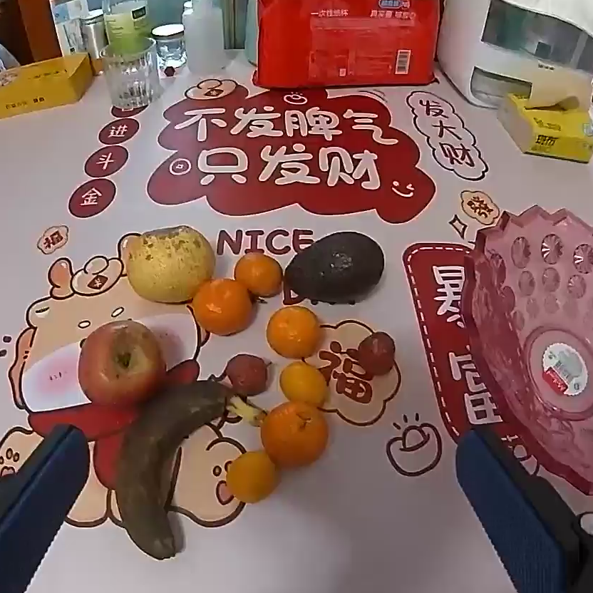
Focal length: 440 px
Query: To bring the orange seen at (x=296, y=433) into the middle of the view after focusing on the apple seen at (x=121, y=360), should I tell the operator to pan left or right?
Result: right
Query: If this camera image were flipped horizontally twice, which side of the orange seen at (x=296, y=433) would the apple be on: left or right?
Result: left
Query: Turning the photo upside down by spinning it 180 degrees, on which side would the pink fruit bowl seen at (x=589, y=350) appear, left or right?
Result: left
